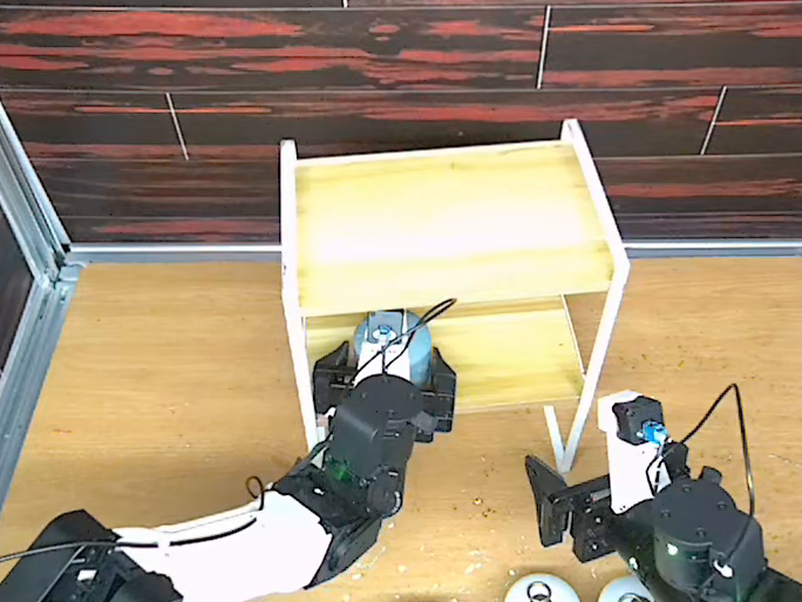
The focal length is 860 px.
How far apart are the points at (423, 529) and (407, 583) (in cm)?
6.6
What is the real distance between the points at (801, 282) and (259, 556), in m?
0.93
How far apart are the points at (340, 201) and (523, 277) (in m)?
0.21
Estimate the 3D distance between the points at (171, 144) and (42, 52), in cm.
18.2
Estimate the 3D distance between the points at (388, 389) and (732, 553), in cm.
28.3
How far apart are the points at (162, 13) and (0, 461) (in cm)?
56.5
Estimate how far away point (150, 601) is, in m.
0.47
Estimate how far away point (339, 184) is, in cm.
83.9
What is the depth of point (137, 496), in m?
0.98
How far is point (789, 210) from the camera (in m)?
1.22
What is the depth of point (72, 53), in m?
1.01
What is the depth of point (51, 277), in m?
1.24
